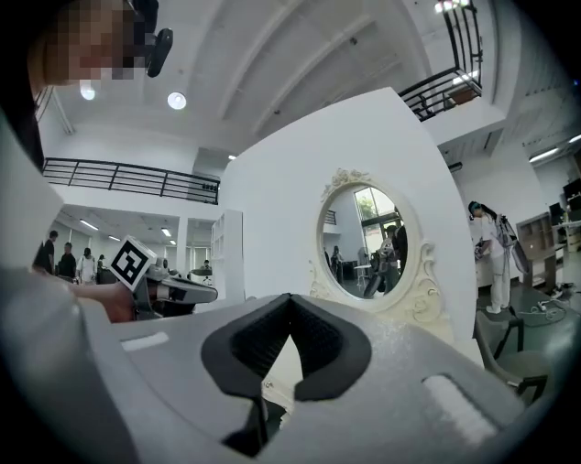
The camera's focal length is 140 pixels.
1. Determine whether the spot at (286,117) is located at a distance greater than 2 m from the camera. Yes or no?
Yes.
2. Roughly how far is the spot at (196,219) from the spot at (189,256) in the actual scene?
1.43 m.
3. What's the z-distance of the spot at (168,189) from the camera?
2.76 m.
4. How much distance lies between the spot at (286,117) and the spot at (168,189), point to point?
4.20 m.
5. Distance of the spot at (212,156) from the lens?
3.98 m.
6. What's the difference between how far the spot at (189,256) is and how far the spot at (322,264) is from the camera?
2.89 m.
7. Measure the straight-line distance from the spot at (212,156) to the spot at (322,264).
5.09 m.
8. How far back from the lens is the spot at (196,219)?
3.03 m.
